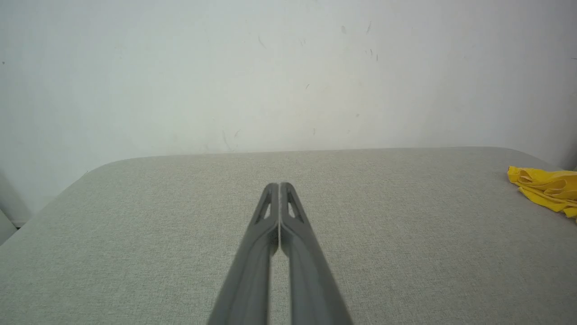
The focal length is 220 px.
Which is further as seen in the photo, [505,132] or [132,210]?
[505,132]

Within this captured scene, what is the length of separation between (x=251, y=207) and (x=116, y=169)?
33.2 centimetres

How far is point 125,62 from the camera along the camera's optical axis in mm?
527

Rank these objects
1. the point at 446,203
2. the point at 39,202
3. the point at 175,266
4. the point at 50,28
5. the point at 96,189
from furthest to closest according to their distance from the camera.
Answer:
the point at 39,202 > the point at 50,28 > the point at 96,189 > the point at 446,203 > the point at 175,266

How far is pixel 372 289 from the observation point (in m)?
0.215

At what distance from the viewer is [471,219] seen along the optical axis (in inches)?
11.19

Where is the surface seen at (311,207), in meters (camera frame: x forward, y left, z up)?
(0.308, -0.034, -0.071)

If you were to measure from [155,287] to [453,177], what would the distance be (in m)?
0.450

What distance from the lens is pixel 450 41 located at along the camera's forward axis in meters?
0.555

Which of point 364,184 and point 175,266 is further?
point 364,184

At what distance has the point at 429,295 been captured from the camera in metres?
0.210

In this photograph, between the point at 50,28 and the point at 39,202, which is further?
the point at 39,202

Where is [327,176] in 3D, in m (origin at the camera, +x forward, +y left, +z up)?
(0.378, -0.069, -0.035)

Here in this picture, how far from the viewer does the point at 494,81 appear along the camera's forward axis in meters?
0.614

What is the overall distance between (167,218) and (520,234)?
45.8 cm

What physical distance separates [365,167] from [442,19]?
0.450m

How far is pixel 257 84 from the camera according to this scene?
1.884 feet

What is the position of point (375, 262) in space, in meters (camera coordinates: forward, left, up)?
(0.237, -0.095, -0.114)

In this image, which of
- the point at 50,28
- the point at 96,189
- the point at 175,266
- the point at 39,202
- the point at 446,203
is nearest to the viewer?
the point at 175,266

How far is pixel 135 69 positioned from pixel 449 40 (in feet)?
2.603

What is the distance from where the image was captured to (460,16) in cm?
52.7

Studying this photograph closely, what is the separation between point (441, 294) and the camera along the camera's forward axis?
211 mm

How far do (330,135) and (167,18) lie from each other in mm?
500
